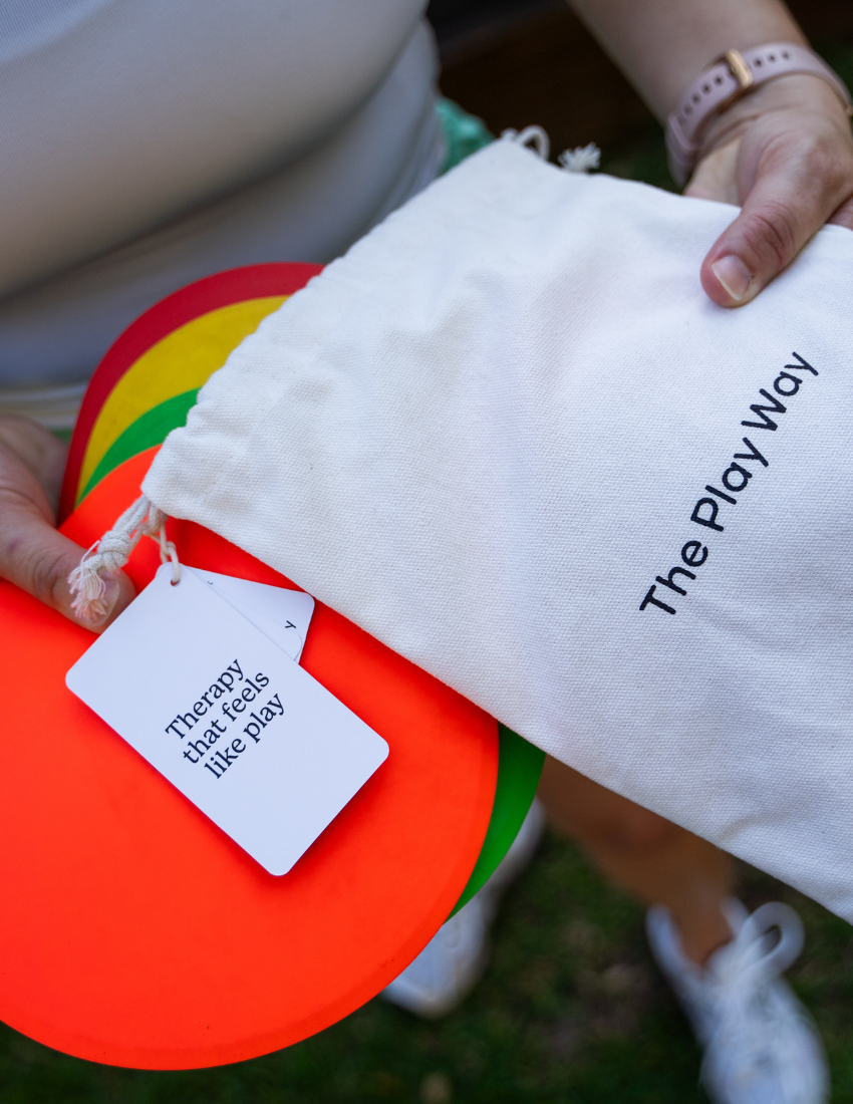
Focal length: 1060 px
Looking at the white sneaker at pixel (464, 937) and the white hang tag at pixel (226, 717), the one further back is the white sneaker.
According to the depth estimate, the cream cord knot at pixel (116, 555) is thirty-five centimetres from the camera.
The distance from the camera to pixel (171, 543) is thirty-six centimetres.
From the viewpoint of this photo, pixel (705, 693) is thirty-three centimetres away.
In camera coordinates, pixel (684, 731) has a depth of thirty-four centimetres.
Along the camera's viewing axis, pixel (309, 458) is thirty-five centimetres out.
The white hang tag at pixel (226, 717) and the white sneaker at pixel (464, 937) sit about forty centimetres from each other.
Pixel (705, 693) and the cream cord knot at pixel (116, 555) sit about twenty centimetres from each other.
